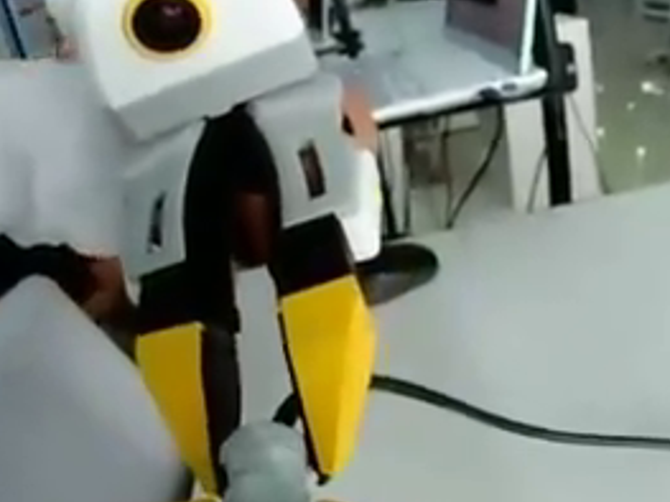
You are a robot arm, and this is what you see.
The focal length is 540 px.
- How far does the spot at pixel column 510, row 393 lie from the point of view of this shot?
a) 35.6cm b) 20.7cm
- a
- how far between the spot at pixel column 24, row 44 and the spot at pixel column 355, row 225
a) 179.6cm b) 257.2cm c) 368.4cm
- b
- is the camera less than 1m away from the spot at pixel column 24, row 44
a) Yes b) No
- b
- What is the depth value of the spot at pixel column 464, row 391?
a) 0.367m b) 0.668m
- a
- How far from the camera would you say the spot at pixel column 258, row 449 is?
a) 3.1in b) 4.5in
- b
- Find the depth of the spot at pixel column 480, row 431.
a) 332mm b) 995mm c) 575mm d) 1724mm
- a
